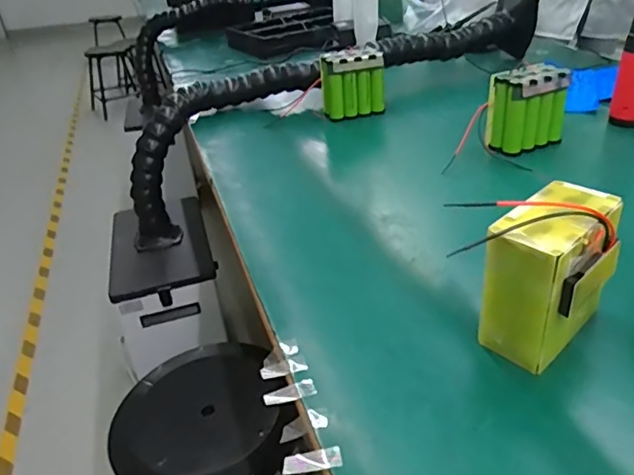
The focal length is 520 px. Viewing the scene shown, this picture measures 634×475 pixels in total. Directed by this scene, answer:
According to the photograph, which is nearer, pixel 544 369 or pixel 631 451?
pixel 631 451

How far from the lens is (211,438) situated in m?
0.849

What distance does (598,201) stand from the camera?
0.513 m

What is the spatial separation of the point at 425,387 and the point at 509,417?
0.273ft

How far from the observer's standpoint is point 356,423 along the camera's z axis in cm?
49.5

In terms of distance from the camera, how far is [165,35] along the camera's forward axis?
2.212m

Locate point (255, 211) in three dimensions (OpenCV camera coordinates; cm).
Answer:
(-10.0, -4.3, 84.1)

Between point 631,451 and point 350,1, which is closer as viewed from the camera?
point 631,451

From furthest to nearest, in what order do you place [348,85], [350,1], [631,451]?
[350,1]
[348,85]
[631,451]

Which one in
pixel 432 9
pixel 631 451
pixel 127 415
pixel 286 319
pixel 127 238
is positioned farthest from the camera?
pixel 432 9

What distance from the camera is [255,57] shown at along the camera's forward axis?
2.015 meters

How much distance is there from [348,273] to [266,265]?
0.114 m

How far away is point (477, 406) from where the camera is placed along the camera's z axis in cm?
48.9

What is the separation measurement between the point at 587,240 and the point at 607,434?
174 mm

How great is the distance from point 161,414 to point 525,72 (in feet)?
2.915

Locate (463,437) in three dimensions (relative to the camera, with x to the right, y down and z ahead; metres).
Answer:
(0.131, 0.180, 0.464)

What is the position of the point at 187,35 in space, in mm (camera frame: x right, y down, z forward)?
(-575, -900, 2302)

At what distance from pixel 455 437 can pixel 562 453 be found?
9.0cm

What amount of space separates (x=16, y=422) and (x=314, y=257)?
48.23 inches

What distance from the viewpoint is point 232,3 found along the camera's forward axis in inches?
89.21

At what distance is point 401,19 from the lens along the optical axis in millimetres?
1769

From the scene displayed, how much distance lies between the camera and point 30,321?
1873mm
